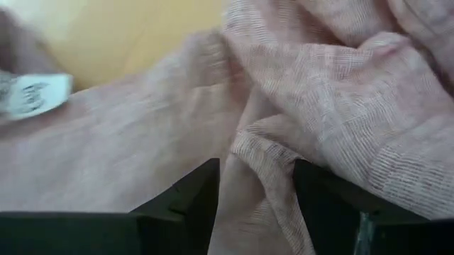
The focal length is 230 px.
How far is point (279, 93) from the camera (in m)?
0.105
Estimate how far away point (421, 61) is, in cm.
9.6
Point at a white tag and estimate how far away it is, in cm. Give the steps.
Pixel: (40, 91)
Endpoints: (8, 97), (68, 97)
Size in the image = 68 - 8 = 60 px
True size: about 3.6 cm
Depth = focal length * true size / size in the image = 230 * 3.6 / 60 = 13.8 cm
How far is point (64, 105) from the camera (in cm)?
14.8
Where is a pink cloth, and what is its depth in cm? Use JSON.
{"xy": [311, 84], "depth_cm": 9.7}
